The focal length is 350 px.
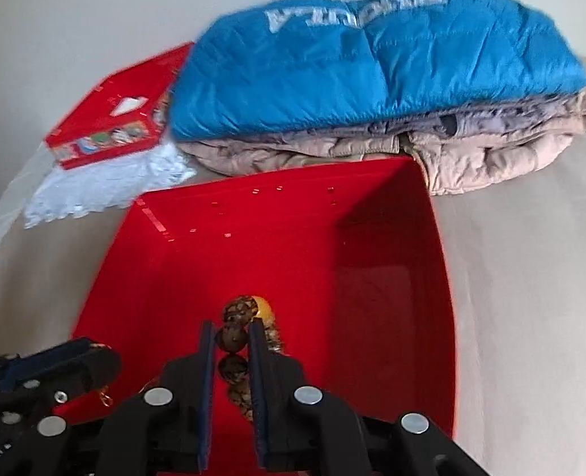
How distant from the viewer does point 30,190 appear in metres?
0.57

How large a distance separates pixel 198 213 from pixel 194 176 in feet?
0.39

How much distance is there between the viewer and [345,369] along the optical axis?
22.6cm

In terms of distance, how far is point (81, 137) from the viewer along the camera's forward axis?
44.7 centimetres

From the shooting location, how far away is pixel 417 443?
0.06 meters

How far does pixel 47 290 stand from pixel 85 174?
0.19 m

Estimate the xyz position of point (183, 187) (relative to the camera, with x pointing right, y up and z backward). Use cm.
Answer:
(-9.4, 4.4, -28.9)

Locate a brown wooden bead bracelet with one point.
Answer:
(234,336)

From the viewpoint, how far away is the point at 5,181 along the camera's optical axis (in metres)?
0.94

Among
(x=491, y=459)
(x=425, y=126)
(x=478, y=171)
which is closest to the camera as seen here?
(x=491, y=459)

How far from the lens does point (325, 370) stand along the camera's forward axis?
0.755 ft

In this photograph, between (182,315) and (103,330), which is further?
(182,315)

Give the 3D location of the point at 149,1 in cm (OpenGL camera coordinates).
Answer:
(-24.0, 43.7, -49.0)

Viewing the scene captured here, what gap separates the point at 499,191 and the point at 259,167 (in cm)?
24.7

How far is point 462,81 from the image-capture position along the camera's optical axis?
264 mm

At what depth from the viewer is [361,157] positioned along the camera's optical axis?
0.33 metres

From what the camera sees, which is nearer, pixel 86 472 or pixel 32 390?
pixel 86 472

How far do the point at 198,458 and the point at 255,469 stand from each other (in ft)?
0.55
